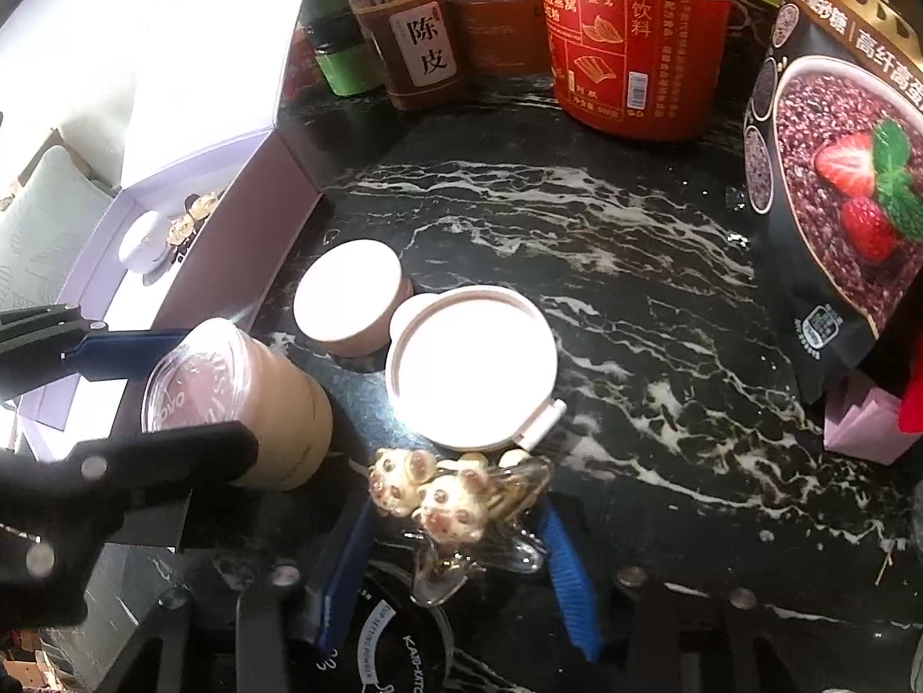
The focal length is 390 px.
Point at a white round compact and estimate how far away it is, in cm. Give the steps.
Pixel: (473, 365)
Opposite edges: (386, 386), (557, 358)
Size in pixels = √((557 - 386)² + (386 - 358)²) = 173 px
Actual size ≈ 5.8 cm
Depth = focal length × actual size / size in pixels = 390 × 5.8 / 173 = 13.1 cm
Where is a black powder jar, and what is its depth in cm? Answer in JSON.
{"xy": [390, 677], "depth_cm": 9.4}
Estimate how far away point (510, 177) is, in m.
0.181
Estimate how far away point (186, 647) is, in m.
0.048
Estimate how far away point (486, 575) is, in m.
0.128
